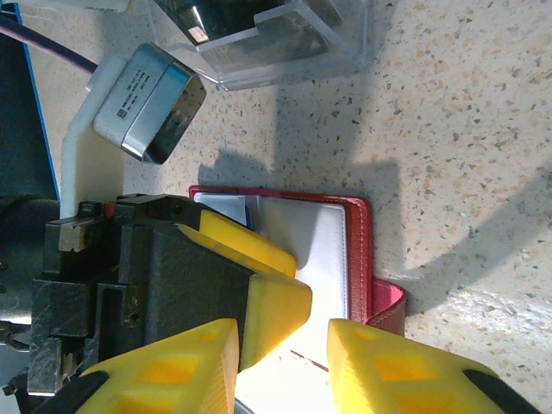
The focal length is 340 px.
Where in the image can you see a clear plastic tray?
(285,52)

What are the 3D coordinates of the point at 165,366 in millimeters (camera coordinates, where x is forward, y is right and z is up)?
(71, -24, -33)

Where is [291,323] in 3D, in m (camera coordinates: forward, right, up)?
(0.133, 0.006, -0.045)

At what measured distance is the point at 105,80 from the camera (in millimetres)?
128

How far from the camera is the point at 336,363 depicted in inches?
3.12

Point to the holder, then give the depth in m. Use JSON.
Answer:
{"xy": [360, 250], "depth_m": 0.164}

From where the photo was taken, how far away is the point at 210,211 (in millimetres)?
191

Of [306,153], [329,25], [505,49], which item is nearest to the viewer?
[505,49]

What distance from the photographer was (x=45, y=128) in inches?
23.94

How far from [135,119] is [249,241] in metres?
0.09

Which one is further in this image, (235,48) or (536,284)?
(235,48)

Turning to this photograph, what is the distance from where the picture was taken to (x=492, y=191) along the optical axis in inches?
4.87

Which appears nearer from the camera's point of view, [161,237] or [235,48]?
[161,237]

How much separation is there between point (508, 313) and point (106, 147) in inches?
6.90

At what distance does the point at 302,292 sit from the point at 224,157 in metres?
0.13

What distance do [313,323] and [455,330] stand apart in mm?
81

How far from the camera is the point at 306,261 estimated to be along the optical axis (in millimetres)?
192

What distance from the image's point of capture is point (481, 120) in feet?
0.40

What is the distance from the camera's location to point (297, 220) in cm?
19.1
